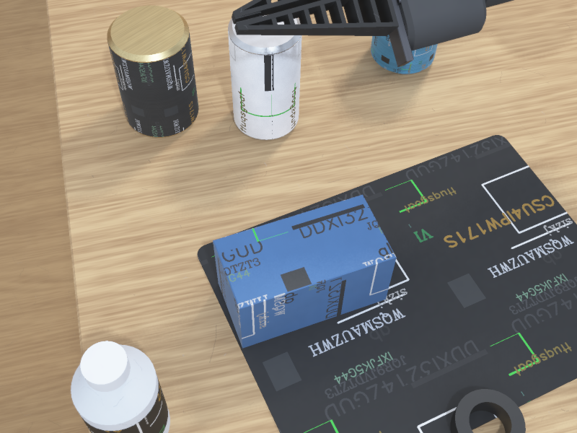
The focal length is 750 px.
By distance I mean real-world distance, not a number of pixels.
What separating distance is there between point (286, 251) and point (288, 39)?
193 millimetres

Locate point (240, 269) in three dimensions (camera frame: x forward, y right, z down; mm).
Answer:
(577, -37, 41)

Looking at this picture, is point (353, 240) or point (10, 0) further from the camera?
point (10, 0)

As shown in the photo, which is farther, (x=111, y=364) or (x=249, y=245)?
(x=249, y=245)

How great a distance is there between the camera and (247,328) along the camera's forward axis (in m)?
0.59

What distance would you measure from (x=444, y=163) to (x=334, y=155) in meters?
0.11

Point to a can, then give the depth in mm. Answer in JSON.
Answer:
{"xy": [154, 70], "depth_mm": 665}

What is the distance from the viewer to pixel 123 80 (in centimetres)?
68.7

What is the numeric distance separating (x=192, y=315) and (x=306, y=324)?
9.7 centimetres

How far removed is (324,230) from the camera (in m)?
0.60

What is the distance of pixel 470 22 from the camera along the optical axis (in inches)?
21.47

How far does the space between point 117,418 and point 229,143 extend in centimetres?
32.7

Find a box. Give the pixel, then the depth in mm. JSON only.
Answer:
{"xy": [303, 269], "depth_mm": 577}

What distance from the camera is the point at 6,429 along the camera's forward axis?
4.426 ft

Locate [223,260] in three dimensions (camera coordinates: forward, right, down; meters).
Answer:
(0.581, -0.051, 0.034)

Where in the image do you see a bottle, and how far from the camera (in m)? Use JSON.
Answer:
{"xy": [119, 391], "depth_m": 0.490}

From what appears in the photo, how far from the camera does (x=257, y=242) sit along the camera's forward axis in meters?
0.59

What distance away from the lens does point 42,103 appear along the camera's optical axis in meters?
1.80

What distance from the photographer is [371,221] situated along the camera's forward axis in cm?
60.4
